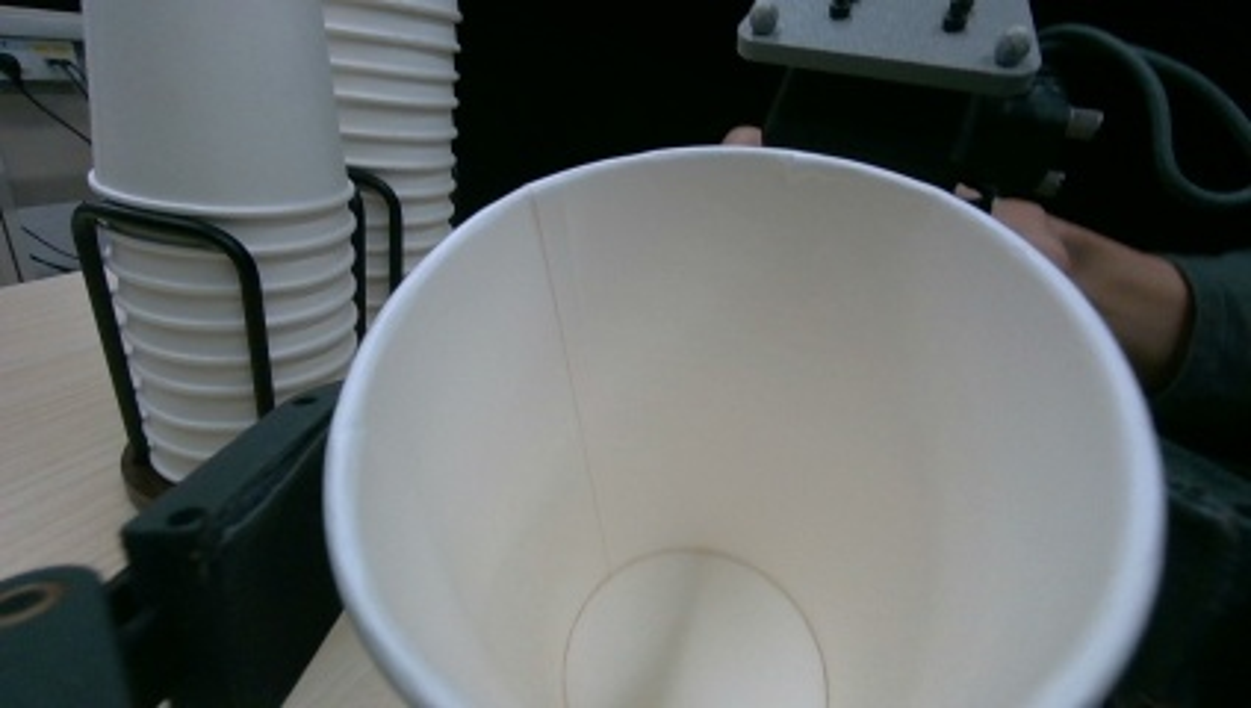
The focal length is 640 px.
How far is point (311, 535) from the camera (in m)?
0.07
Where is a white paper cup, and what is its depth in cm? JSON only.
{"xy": [733, 476], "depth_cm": 10.8}
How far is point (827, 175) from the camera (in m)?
0.08
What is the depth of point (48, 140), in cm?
126.0
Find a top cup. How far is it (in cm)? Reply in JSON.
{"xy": [213, 119], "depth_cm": 20.4}
